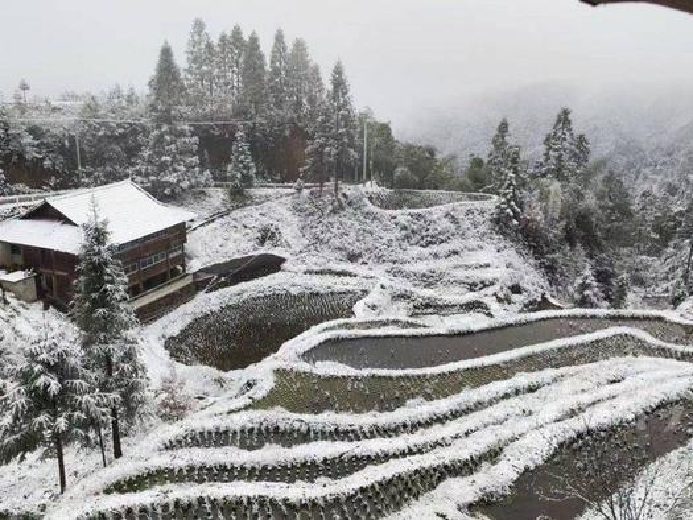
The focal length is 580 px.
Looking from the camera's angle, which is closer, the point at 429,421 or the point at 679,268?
the point at 429,421

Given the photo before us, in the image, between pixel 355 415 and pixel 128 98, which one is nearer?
pixel 355 415

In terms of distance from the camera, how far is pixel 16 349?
73.1ft

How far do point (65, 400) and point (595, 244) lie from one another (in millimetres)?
38645

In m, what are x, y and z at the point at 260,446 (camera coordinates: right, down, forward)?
(-2.52, 5.46, 16.92)

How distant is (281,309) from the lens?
30.9 metres

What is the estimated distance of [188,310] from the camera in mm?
29882

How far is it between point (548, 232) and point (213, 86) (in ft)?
114

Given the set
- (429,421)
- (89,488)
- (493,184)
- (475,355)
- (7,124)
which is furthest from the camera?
(493,184)

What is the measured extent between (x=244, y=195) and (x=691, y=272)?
29674 mm

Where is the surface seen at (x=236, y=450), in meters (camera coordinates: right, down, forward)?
(-3.12, 5.42, 16.40)

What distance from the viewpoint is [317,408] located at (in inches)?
751

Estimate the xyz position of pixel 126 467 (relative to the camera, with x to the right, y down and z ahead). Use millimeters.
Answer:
(-5818, 5487, 15065)

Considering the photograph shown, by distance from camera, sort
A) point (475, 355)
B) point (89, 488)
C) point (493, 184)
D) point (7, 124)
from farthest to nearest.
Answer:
point (493, 184) → point (7, 124) → point (475, 355) → point (89, 488)

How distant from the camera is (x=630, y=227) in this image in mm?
45977

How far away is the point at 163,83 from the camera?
148 feet

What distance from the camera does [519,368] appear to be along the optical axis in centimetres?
2178

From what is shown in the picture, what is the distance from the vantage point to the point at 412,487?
47.7 feet

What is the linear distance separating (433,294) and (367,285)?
3.83m

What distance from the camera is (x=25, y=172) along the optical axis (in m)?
36.4

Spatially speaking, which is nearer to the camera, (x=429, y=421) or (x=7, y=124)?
(x=429, y=421)

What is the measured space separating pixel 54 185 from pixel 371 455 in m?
31.1

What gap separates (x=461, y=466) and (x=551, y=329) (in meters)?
12.3
